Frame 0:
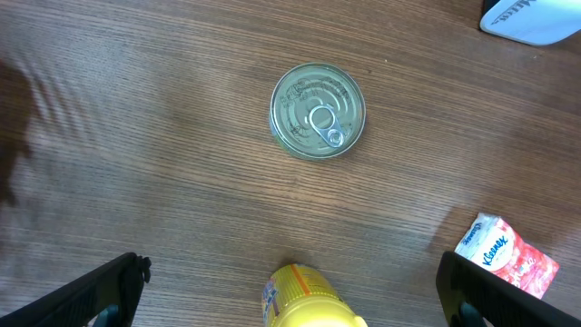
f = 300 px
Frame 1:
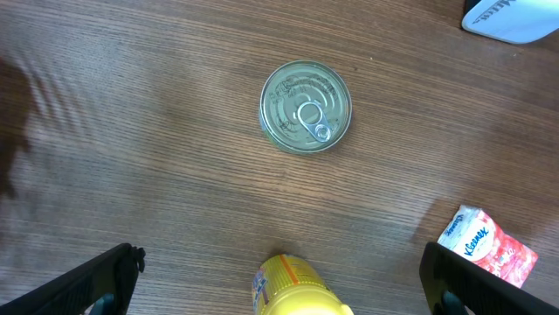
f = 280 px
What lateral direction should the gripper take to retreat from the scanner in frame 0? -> Left.
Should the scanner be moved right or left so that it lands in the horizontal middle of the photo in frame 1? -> Left.
